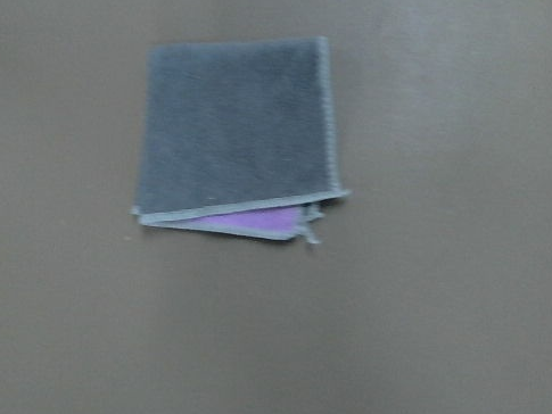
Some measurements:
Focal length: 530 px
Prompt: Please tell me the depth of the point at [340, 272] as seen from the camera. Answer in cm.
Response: Approximately 32.8 cm.

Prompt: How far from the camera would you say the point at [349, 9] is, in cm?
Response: Roughly 37.7 cm from the viewpoint.

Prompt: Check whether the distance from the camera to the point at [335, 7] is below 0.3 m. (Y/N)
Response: N

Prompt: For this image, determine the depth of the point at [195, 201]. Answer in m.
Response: The depth is 0.358 m.

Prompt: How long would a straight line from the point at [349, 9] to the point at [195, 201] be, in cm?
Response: ~17.6 cm

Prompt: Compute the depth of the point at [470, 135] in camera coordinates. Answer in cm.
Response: It's about 33.9 cm away.

